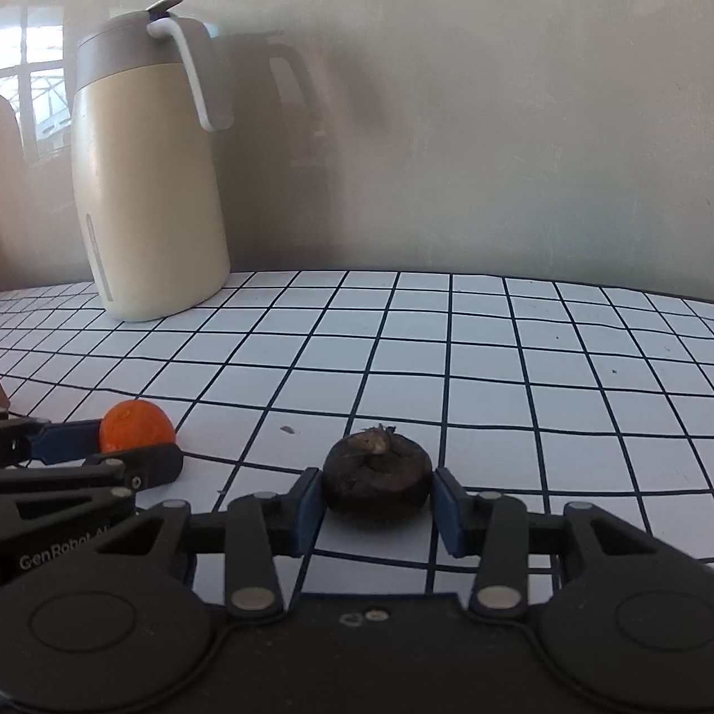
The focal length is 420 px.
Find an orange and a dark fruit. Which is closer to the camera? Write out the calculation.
Orange: at (134, 423), depth ≈ 17.1 cm
Dark fruit: at (376, 474), depth ≈ 13.7 cm
Compare the depths: 13.7 < 17.1
Answer: dark fruit
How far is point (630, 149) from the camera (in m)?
0.297
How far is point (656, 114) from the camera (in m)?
0.269
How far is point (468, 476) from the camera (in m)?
0.183
